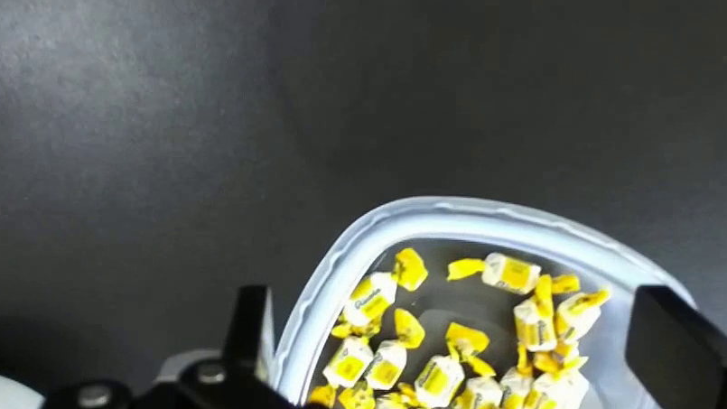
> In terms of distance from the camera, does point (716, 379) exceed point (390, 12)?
No
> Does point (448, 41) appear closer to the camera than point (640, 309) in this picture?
No
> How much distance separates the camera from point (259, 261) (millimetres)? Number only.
313
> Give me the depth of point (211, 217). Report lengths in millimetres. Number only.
306
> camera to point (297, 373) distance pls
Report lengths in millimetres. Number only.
296
